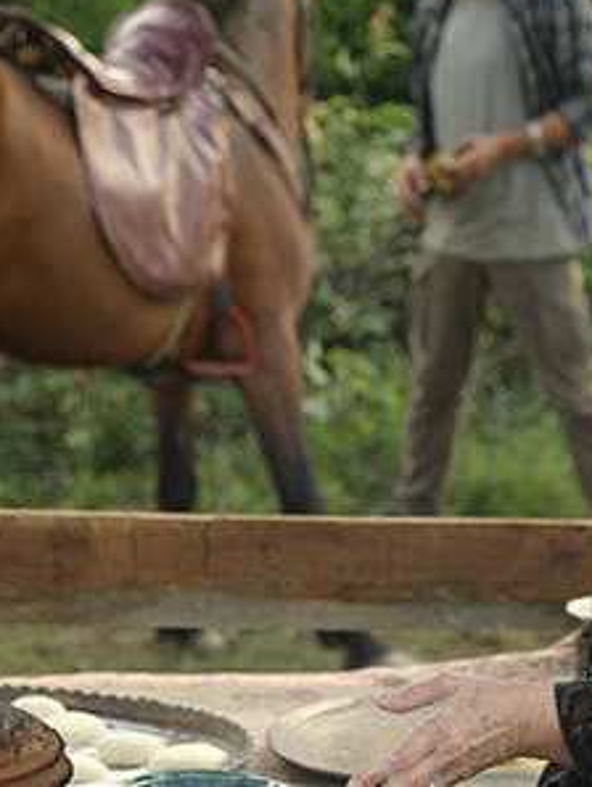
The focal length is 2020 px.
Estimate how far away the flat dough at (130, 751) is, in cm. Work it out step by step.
Opposite edges: (96, 744), (163, 746)
True span ≈ 10.5 cm
Span in the image = √((163 − 96)² + (746 − 744)²) = 67 px
Depth = focal length × true span / span in the image = 2020 × 10.5 / 67 = 316.6 cm
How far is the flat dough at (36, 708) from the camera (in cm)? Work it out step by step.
Opposite edges: (18, 696), (61, 719)
True span ≈ 7.8 cm
Span in the image = √((61 − 18)² + (719 − 696)²) = 49 px
Depth = focal length × true span / span in the image = 2020 × 7.8 / 49 = 321.6 cm
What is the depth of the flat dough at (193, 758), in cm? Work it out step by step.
Opposite edges: (149, 760), (229, 758)
True span ≈ 12.2 cm
Span in the image = √((229 − 149)² + (760 − 758)²) = 80 px
Depth = focal length × true span / span in the image = 2020 × 12.2 / 80 = 308.1 cm
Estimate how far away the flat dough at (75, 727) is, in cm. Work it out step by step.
Opposite edges: (52, 726), (107, 726)
True span ≈ 8.7 cm
Span in the image = 107 − 52 = 55 px
Depth = focal length × true span / span in the image = 2020 × 8.7 / 55 = 319.5 cm
